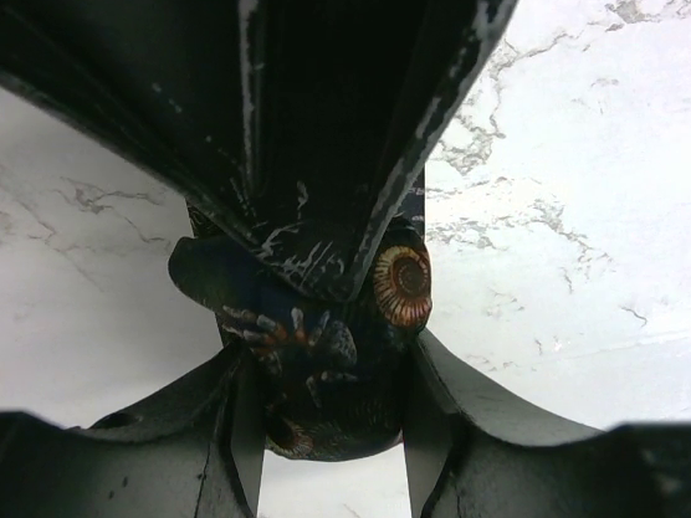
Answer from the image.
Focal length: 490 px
The range from the camera to the point at [301, 367] is 108 millimetres.
The range from the camera to the point at [182, 204] is 144 millimetres.
The range from the camera to the point at [336, 296] is 100 millimetres.
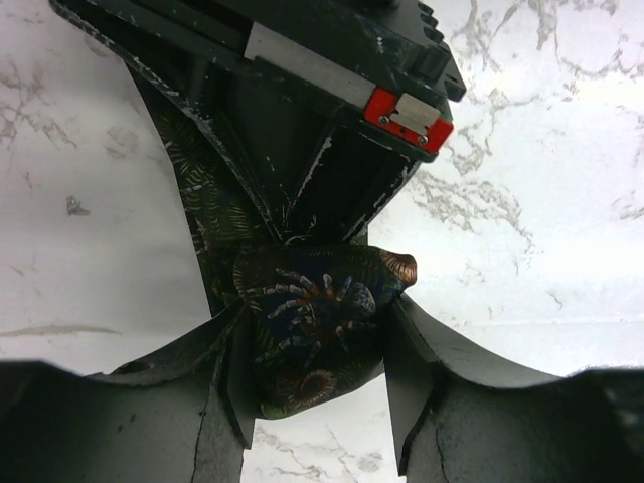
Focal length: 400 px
The range from the camera to the point at [202, 276] is 165 millimetres.
The range from the camera to the point at [511, 441] is 52 millimetres.
The range from the camera to the point at [101, 393] is 43 millimetres.
